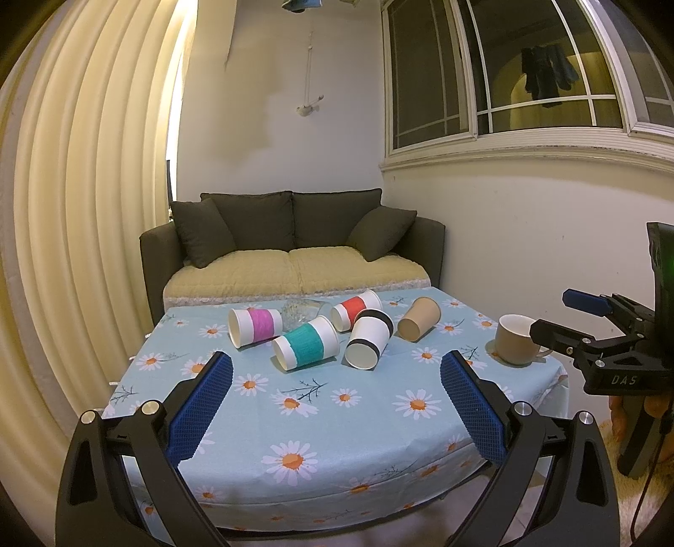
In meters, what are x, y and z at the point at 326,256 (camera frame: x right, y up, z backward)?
(-0.060, 0.121, -1.246)

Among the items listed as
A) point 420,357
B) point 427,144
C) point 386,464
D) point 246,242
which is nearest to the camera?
point 386,464

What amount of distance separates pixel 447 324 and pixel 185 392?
56.7 cm

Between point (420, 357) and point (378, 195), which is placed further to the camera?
point (378, 195)

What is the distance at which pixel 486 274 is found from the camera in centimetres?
91.6

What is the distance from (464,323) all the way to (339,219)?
1057 millimetres

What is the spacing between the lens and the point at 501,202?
0.794 meters

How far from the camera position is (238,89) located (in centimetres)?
123.7

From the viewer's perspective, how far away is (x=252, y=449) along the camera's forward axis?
240 millimetres

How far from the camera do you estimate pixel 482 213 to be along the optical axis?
35.35 inches

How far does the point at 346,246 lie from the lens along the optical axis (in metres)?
1.443

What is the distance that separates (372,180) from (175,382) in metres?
1.650

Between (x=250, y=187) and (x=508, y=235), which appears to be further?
(x=250, y=187)

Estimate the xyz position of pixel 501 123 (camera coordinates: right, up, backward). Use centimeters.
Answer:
(63.9, 62.5, -73.4)

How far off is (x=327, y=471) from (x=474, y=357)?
0.334m

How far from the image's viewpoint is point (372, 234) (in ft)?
4.121

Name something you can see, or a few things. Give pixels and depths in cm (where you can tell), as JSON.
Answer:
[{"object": "tan mug", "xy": [517, 340], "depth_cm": 36.0}, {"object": "dark sofa", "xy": [295, 244], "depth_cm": 148.4}, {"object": "clear glass", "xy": [301, 314]}, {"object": "daisy tablecloth", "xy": [337, 425], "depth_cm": 28.7}]

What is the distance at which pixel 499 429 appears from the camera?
0.060m
